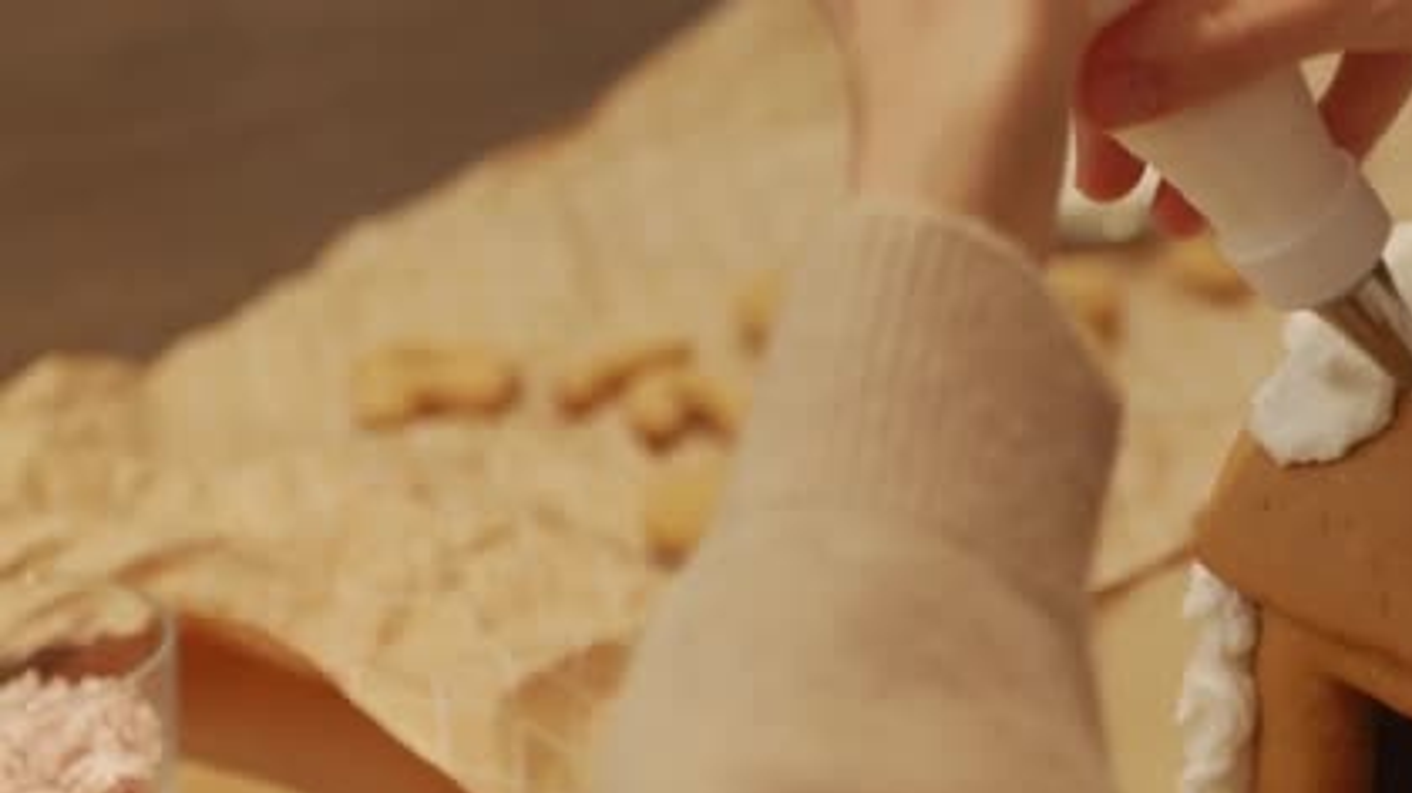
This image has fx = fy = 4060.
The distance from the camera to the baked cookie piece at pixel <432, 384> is 122 cm.
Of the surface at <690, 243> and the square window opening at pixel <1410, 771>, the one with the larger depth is the surface at <690, 243>.
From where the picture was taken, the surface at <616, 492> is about 119 cm away.
